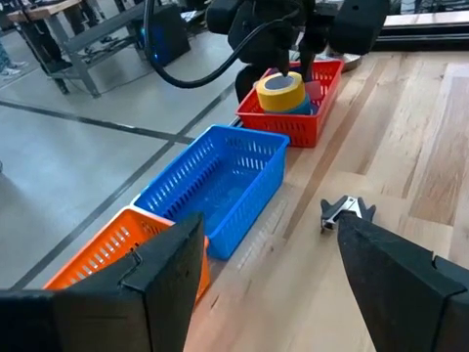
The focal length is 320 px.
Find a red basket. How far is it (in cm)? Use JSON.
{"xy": [302, 126], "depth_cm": 38.9}
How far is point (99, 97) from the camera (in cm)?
316.7
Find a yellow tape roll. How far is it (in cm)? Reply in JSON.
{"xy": [279, 89], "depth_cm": 39.8}
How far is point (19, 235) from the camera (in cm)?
185.5
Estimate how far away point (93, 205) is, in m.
1.891
